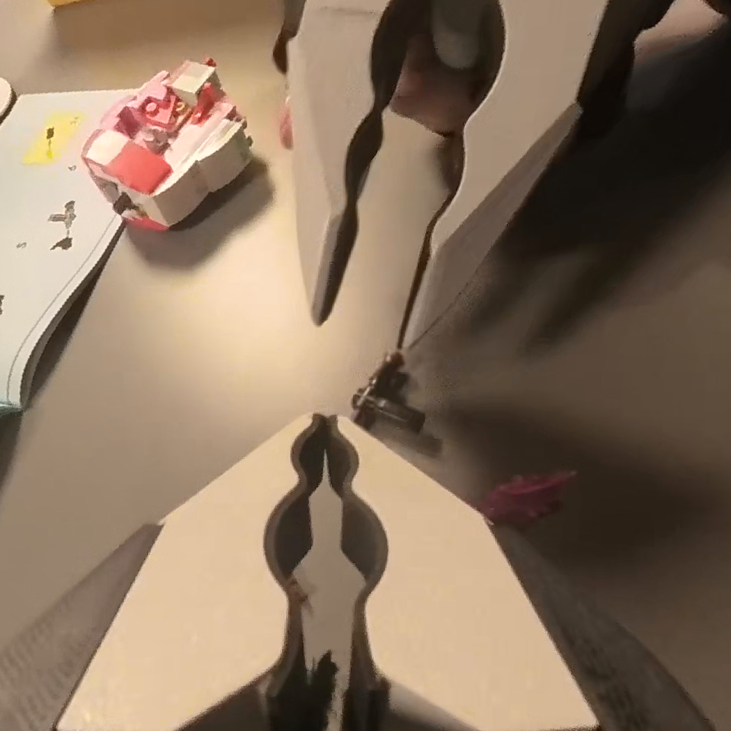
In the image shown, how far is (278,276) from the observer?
0.236 m

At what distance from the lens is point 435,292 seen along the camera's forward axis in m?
0.142

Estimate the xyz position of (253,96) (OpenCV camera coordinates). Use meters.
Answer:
(-0.057, -0.127, 0.308)

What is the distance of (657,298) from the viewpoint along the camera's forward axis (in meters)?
0.195

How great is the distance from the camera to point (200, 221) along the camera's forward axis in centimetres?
26.5

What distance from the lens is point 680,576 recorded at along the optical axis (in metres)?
0.144

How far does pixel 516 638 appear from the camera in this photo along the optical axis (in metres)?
0.071

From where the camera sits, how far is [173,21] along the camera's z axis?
1.207 ft

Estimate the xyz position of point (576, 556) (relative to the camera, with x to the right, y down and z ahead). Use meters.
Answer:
(0.058, 0.054, 0.151)

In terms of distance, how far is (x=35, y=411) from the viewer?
0.220 metres

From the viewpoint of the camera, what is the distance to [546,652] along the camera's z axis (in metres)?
0.069

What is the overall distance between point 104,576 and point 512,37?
14.2cm

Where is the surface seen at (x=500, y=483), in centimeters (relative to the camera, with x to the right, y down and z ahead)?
(4.0, 3.8, 16.8)
